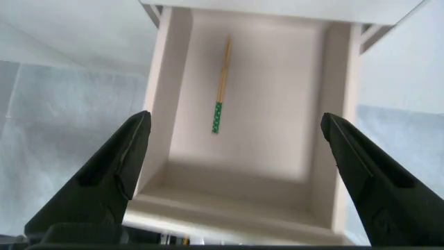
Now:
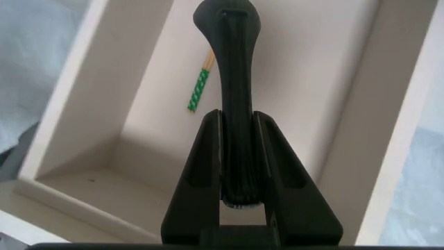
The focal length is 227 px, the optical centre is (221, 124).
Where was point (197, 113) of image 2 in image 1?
[219, 133]
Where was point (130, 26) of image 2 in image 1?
[168, 86]
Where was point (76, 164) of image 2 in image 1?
[151, 184]
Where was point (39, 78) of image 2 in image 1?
[71, 130]
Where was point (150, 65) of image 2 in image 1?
[179, 107]
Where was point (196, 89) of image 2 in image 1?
[215, 117]
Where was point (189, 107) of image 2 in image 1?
[213, 131]
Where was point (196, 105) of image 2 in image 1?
[218, 128]
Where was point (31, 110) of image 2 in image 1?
[69, 158]
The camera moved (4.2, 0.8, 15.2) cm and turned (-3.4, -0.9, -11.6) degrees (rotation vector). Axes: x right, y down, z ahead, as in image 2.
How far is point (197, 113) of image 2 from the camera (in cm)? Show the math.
In image 1: (219, 133)
Lens distortion: small
Corrected for the turn = (219, 133) rotated by (3.4, 0.9, 11.6) degrees = (222, 119)
Parallax in x = 222 − 197 = 25 px
Pixels from centre = 222 − 221 = 1 px
Depth = (focal length × move right − pixels from centre × move ahead) / parallax = (227 × 4.2 − 1 × 15.2) / 25 = (953.4 − 15.2) / 25 = 938.2 / 25 = 37.5 cm
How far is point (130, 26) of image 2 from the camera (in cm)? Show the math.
In image 1: (168, 86)
Lens distortion: small
Corrected for the turn = (168, 86) rotated by (3.4, 0.9, 11.6) degrees = (181, 63)
Parallax in x = 181 − 130 = 51 px
Pixels from centre = 181 − 221 = -40 px
Depth = (focal length × move right − pixels from centre × move ahead) / parallax = (227 × 4.2 − (-40) × 15.2) / 51 = (953.4 − (-608)) / 51 = 1561.4 / 51 = 30.6 cm
